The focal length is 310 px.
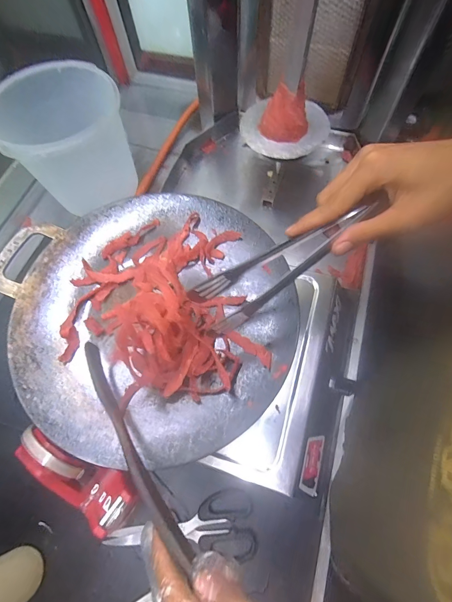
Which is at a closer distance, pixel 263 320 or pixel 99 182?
pixel 263 320

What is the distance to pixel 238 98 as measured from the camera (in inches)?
24.06

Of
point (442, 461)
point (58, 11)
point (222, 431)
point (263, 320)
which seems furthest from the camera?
point (58, 11)

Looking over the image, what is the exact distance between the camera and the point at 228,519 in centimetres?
43.6

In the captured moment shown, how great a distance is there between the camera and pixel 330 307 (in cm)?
43.3

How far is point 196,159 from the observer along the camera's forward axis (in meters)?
0.642

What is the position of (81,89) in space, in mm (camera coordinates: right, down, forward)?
(-255, -375, 536)

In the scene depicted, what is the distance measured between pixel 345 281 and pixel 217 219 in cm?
24.3

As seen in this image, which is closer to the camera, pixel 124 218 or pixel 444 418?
pixel 444 418

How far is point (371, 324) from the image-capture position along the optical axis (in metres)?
0.409

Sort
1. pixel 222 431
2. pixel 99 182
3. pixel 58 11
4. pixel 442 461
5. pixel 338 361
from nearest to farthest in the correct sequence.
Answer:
pixel 442 461 < pixel 222 431 < pixel 338 361 < pixel 99 182 < pixel 58 11

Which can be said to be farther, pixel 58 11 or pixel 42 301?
pixel 58 11

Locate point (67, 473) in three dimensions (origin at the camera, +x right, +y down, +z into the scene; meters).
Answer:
(-0.184, 0.199, 0.370)

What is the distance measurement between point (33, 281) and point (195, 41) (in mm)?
468

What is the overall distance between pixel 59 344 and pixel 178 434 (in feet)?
0.590

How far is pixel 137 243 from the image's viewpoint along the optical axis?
0.426m

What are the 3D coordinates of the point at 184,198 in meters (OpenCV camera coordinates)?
(-0.060, -0.147, 0.435)

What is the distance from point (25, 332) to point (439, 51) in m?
0.702

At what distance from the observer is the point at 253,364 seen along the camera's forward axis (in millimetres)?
356

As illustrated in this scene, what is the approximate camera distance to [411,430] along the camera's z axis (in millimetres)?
348

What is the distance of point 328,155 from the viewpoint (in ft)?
2.063

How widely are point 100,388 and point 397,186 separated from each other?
1.066 ft

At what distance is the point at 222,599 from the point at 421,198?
319mm
